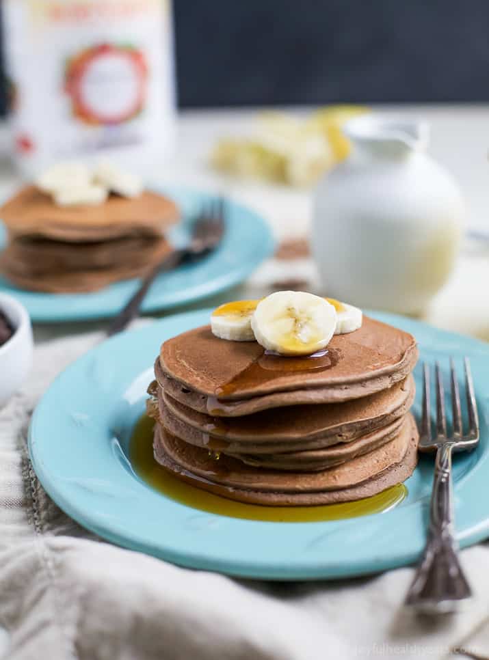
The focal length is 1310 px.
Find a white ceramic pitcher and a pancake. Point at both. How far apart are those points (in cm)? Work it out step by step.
White ceramic pitcher: at (386, 218), depth ~ 73.8 cm
Pancake: at (287, 484), depth ~ 55.3 cm
Offset across the image ~ 14.2 cm
Depth offset = 73.8 - 55.3 = 18.5 cm
Distance = sqrt(offset across the image**2 + depth offset**2) = sqrt(14.2**2 + 18.5**2) = 23.3 cm
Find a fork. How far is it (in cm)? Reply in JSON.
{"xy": [440, 540], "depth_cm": 49.9}
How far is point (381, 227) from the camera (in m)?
0.74
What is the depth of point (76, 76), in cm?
102.3
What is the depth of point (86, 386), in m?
0.63
